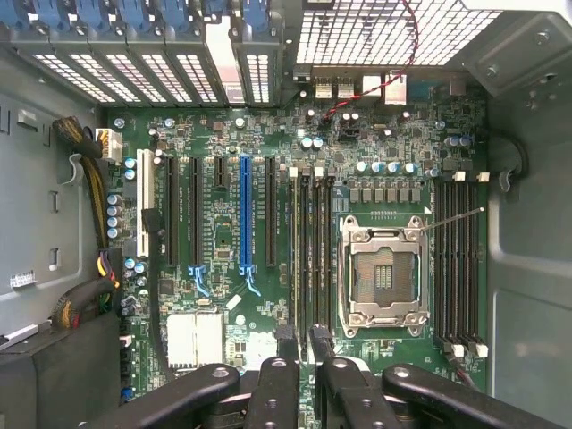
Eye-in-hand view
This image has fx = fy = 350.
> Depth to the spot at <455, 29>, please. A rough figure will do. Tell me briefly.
210 millimeters or so.
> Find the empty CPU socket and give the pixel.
<382, 277>
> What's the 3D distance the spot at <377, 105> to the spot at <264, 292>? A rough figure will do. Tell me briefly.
Around 180 millimeters.
